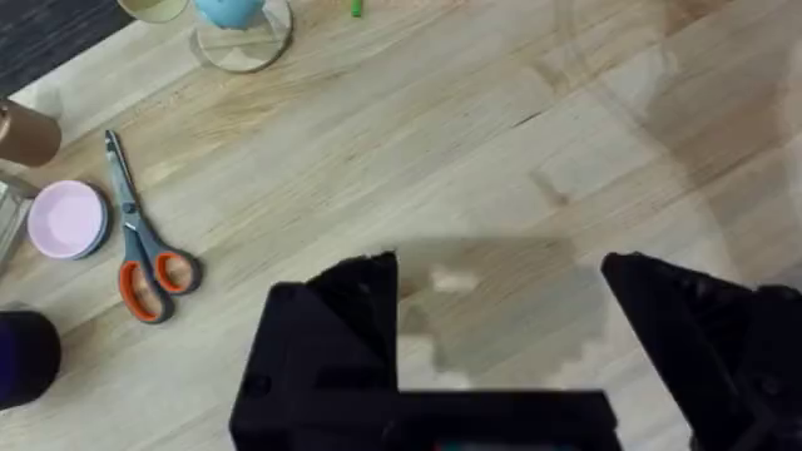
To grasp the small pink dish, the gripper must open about 3.4 inches.
